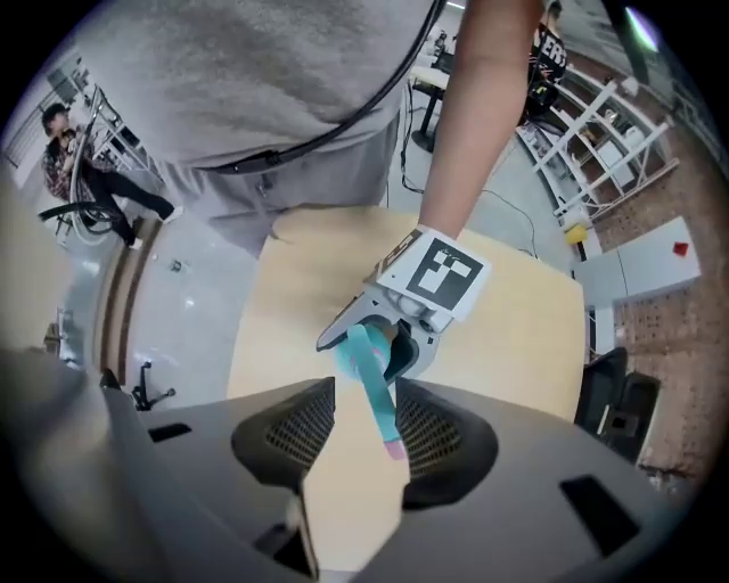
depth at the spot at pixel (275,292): 13.2 inches
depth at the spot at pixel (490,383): 11.6 inches
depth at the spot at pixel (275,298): 13.1 inches
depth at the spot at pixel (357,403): 10.9 inches
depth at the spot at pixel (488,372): 11.9 inches
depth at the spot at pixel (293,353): 11.8 inches
